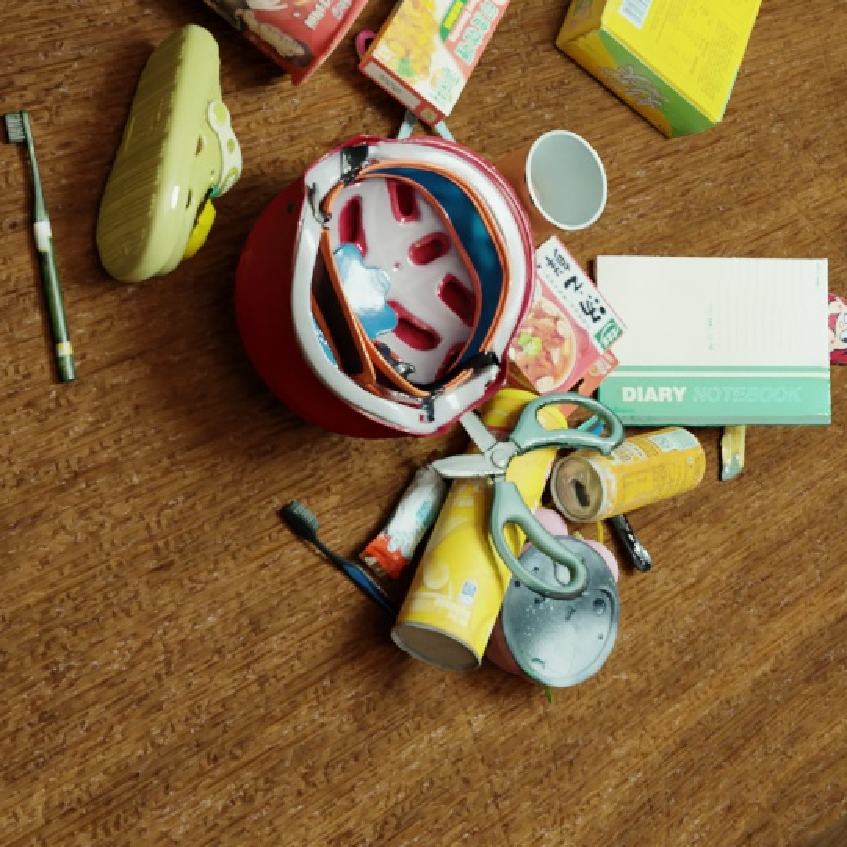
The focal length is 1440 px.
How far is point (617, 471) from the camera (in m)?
1.159
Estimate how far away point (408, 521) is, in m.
1.085
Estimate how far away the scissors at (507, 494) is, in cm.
107.7
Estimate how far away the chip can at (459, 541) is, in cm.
109.4
